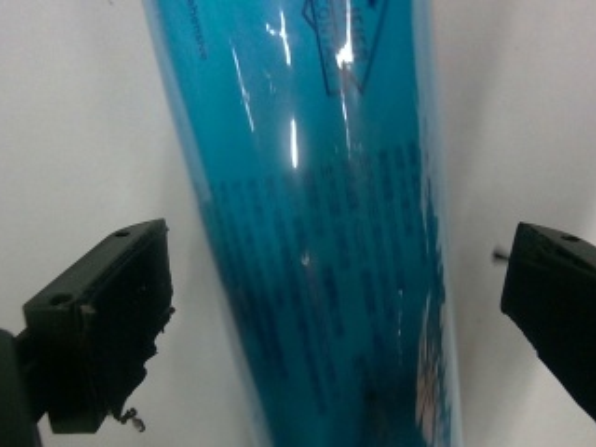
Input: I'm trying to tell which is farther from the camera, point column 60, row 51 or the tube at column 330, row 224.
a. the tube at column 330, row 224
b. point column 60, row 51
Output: b
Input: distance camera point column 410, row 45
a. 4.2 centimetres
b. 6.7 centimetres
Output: b
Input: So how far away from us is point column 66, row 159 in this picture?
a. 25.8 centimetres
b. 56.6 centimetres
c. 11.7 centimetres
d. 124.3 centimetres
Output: c
